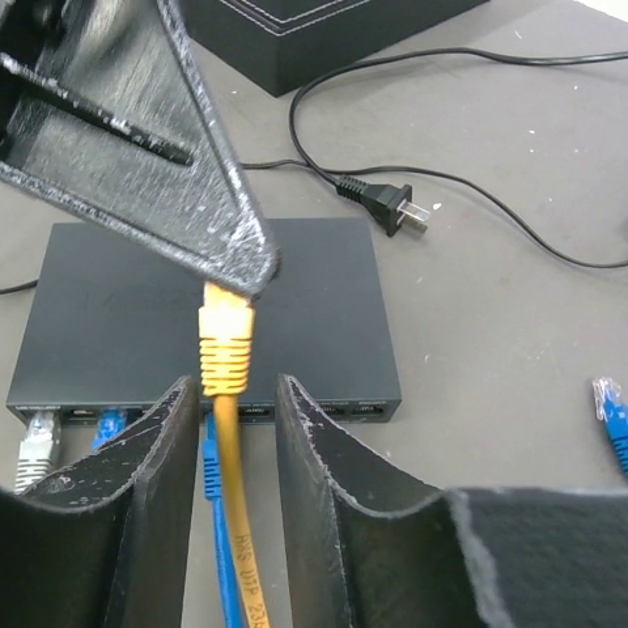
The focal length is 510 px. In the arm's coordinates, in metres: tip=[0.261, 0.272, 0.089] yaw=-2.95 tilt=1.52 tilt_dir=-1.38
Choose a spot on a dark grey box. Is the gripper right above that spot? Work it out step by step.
Dark grey box: at (113, 323)
Spot straight below the gripper: (238, 387)
Offset right in the picture ≈ -0.056 m
Offset up in the picture ≈ 0.060 m
Picture right, in the arm's axes = (cos(yaw), sin(yaw)) = (cos(-2.95), sin(-2.95)) = (-0.982, -0.190)
Picture up, in the arm's axes = (-sin(yaw), cos(yaw)) = (0.190, -0.982)
Move = offset right × picture right + offset up × picture up = -0.056 × (-0.982, -0.190) + 0.060 × (0.190, -0.982) = (0.066, -0.048) m
New position = tip + move = (0.261, 0.272) + (0.066, -0.048) = (0.327, 0.224) m
Distance to move = √(0.066² + (-0.048)²) = 0.082 m
Lined up (within 0.02 m)? 0.082 ≥ 0.02, so no
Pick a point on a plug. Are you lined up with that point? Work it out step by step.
Plug: at (389, 203)
Spot straight below the gripper: (238, 387)
Offset right in the picture ≈ 0.078 m
Offset up in the picture ≈ 0.137 m
Picture right, in the arm's axes = (cos(yaw), sin(yaw)) = (cos(-2.95), sin(-2.95)) = (-0.982, -0.190)
Picture up, in the arm's axes = (-sin(yaw), cos(yaw)) = (0.190, -0.982)
Move = offset right × picture right + offset up × picture up = 0.078 × (-0.982, -0.190) + 0.137 × (0.190, -0.982) = (-0.051, -0.149) m
New position = tip + move = (0.261, 0.272) + (-0.051, -0.149) = (0.210, 0.123) m
Distance to move = √((-0.051)² + (-0.149)²) = 0.157 m
Lined up (within 0.02 m)? 0.157 ≥ 0.02, so no
